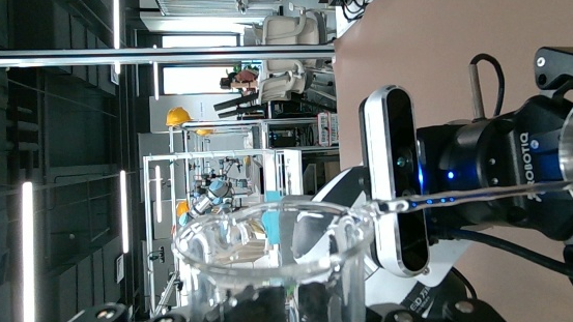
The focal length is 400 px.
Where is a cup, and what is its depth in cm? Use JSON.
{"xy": [273, 270], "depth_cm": 9.1}
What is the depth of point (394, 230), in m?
0.241
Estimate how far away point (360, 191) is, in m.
0.344
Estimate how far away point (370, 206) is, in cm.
21.7
